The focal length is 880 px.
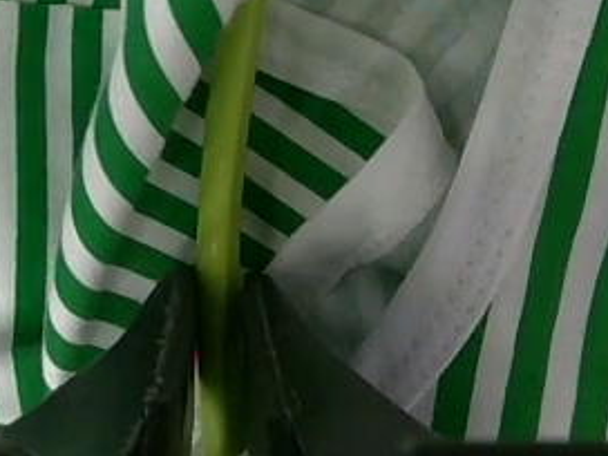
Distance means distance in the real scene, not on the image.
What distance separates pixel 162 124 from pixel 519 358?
0.066 metres

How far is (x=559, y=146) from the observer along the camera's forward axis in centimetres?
13.0

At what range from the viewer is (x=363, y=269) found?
0.140 metres

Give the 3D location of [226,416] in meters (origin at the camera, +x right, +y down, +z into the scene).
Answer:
(-0.012, 0.029, 0.137)

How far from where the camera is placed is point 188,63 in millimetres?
110

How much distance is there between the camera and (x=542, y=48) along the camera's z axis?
0.128 metres

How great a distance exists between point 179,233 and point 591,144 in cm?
6.2

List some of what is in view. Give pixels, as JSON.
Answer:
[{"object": "lime green hanger", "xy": [229, 162]}]

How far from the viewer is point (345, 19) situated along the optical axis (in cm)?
13.8

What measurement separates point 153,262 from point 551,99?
0.211 ft

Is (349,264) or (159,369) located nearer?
(159,369)

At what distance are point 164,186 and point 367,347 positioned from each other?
4.0 centimetres

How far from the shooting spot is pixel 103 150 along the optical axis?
120 millimetres

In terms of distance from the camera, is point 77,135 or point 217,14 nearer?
point 217,14

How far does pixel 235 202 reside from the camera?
13.0 cm

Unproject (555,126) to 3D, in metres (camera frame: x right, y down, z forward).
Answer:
(0.036, -0.015, 0.130)

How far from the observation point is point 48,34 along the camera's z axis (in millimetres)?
131
